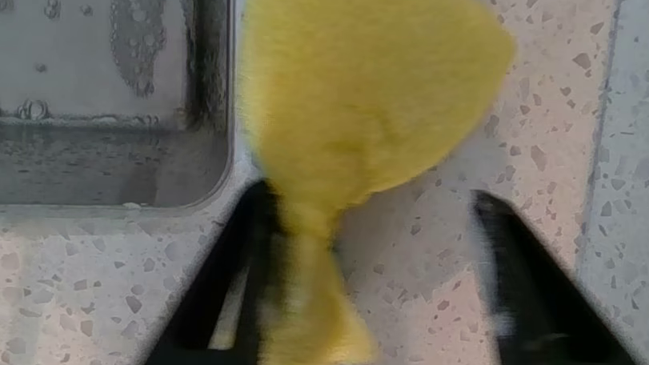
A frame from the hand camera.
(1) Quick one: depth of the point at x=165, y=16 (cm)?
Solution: Its depth is about 31.2 centimeters.
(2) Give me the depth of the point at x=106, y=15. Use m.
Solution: About 0.301 meters.
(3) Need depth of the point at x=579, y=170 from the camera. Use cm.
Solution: Estimated at 14.8 centimeters.
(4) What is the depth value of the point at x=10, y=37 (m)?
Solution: The depth is 0.282 meters.
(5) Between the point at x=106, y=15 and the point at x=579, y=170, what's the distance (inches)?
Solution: About 10.4 inches apart.
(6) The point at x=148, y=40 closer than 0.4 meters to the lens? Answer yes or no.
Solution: Yes
